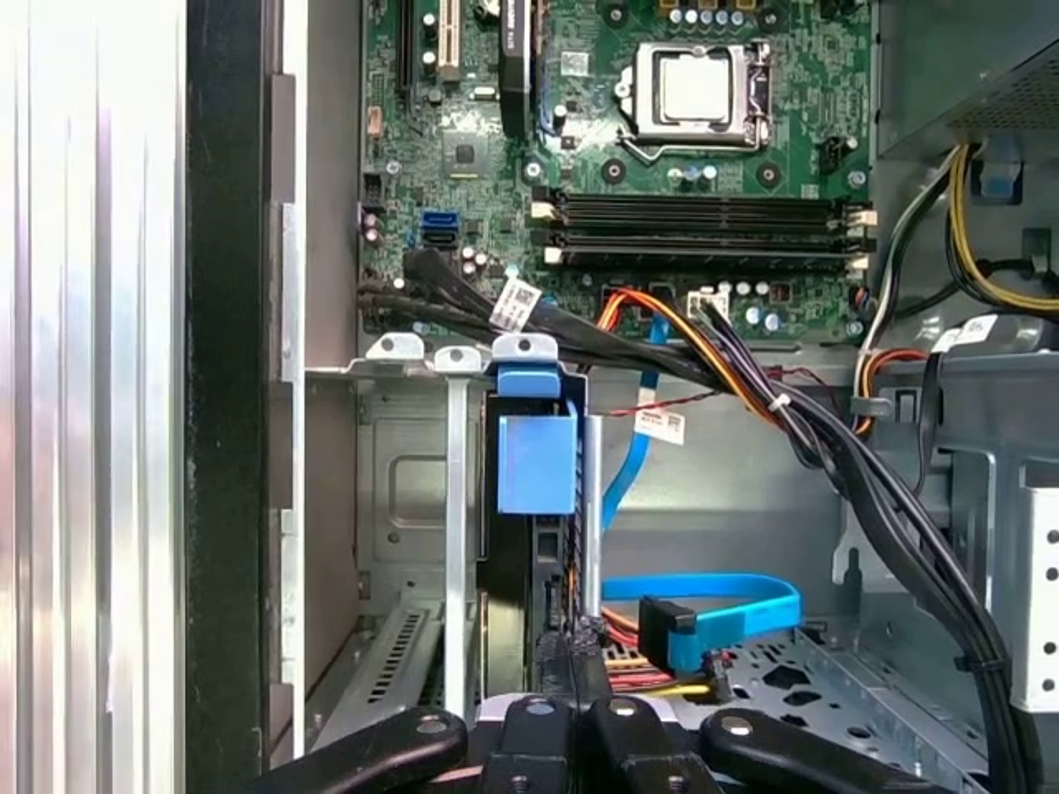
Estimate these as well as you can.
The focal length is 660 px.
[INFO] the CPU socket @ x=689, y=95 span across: 49 mm.
